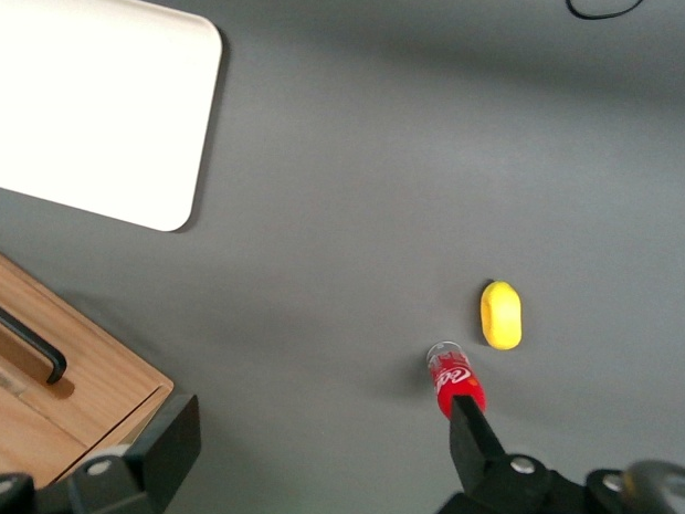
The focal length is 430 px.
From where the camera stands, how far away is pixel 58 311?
566 mm

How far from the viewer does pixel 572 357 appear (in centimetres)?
55.9

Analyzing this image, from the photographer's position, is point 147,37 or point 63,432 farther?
point 147,37

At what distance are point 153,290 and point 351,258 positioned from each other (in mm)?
275

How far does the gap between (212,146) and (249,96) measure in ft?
0.254

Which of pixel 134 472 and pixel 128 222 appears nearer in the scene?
pixel 134 472

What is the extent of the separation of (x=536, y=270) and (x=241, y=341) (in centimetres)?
40.2

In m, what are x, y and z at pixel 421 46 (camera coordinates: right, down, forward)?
(0.094, -0.251, 0.504)

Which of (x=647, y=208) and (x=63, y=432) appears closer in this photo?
(x=63, y=432)

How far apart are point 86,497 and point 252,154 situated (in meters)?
0.492

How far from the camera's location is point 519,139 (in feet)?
1.693

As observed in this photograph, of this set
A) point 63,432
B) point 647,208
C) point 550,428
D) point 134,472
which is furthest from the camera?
point 550,428

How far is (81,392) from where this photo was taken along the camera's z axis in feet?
1.590

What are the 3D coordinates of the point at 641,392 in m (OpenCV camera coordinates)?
(0.401, 0.183, 0.562)

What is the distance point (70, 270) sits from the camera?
583mm

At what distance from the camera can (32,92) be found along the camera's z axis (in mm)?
543

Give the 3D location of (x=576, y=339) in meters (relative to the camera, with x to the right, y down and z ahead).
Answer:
(0.308, 0.109, 0.555)

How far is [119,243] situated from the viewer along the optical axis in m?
0.571

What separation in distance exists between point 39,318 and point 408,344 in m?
0.472

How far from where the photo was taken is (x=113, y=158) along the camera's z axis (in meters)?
0.551

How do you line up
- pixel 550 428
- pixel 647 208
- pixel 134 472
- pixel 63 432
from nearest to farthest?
pixel 134 472 < pixel 63 432 < pixel 647 208 < pixel 550 428

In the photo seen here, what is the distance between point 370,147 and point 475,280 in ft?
0.710

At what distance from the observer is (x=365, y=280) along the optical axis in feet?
1.833
